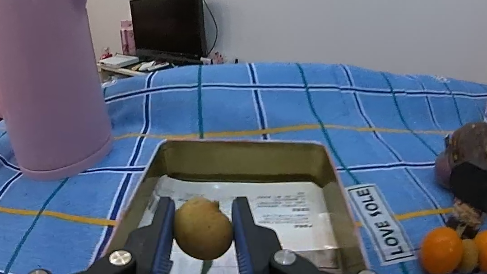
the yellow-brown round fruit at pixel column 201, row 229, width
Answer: 2.2 centimeters
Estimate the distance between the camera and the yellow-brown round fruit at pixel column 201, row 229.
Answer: 10.4 centimeters
